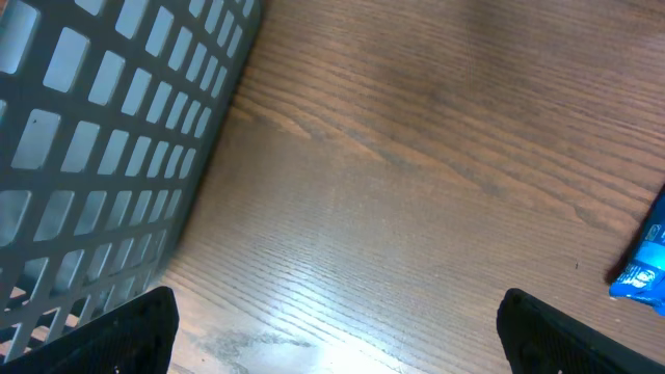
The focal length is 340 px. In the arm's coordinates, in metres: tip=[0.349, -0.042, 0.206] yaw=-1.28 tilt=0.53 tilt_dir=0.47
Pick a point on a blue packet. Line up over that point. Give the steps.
Blue packet: pixel (638, 285)
Spot straight below the gripper: (357, 239)
Gap right in the image ~ 0.225 m
Gap up in the image ~ -0.030 m
Image right, in the arm's axes = (cos(yaw), sin(yaw)) = (cos(-1.28), sin(-1.28)) = (0.287, -0.958)
Image up, in the arm's axes = (-sin(yaw), cos(yaw)) = (0.958, 0.287)
Move = gap right * image right + gap up * image up = 0.225 * (0.287, -0.958) + (-0.030) * (0.958, 0.287) = (0.036, -0.224) m
Goal = tip + move = (0.349, -0.042) + (0.036, -0.224) = (0.385, -0.266) m
Length of the move = sqrt(0.036**2 + (-0.224)**2) = 0.227 m
Already lined up (within 0.02 m)? 0.227 >= 0.02, so no
